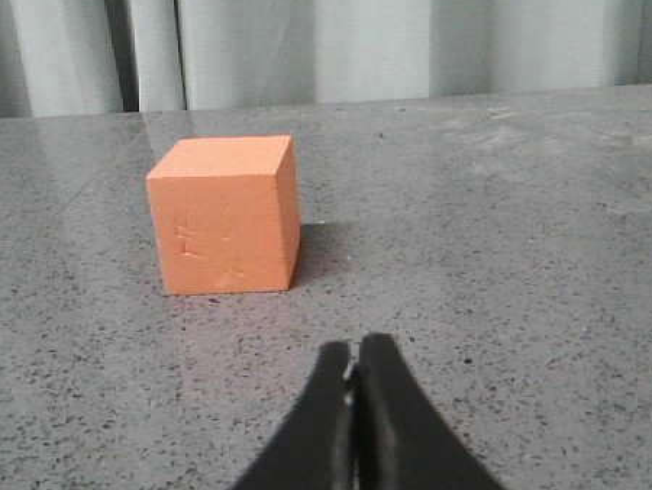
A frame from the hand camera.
Give me the range from the camera to the orange cube @ (222, 216). About 33.3 cm
Check whether pixel (178, 483) lies at a greater depth than pixel (490, 229). No
Could you tell me how far apart pixel (178, 483) and the orange cube @ (222, 216) really are? About 12.9 cm
Now find how far pixel (490, 229) is from pixel (464, 363). About 12.5 cm
Is pixel (464, 363) more than 53 cm from where the picture was taken? No
For this image, is pixel (78, 300) less than 80 cm away from the camera? Yes
